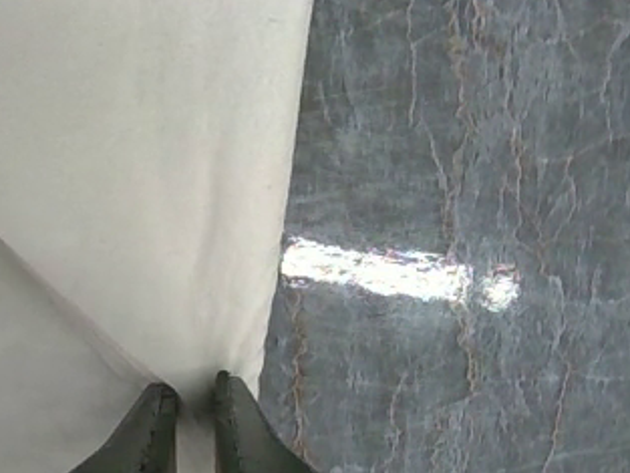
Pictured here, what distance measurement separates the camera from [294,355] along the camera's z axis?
0.151 meters

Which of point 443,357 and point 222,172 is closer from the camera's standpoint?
point 222,172

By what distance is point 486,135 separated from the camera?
14.5 centimetres

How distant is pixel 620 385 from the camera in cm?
16.5

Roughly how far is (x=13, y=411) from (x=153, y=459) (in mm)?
53

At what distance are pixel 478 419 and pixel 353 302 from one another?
0.037 metres

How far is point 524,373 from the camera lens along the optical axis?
0.161 metres

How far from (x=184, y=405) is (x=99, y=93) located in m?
0.059

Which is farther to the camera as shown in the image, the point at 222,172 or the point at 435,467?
the point at 435,467

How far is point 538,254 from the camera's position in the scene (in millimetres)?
154

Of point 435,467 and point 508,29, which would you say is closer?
point 508,29

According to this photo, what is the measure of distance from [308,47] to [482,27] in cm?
2.9

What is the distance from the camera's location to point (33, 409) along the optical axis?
0.142 m

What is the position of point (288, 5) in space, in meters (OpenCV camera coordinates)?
(-0.004, -0.036, 0.129)

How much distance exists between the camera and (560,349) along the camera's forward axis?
161 mm

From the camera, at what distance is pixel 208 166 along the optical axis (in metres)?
0.132

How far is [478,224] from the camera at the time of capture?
0.150 meters

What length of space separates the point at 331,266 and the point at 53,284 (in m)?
0.050

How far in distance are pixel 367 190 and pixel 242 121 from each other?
0.088 feet

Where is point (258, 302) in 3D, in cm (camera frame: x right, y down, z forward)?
(-1.0, 1.2, 14.2)

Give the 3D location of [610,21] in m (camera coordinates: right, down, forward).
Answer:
(0.049, -0.036, 0.144)
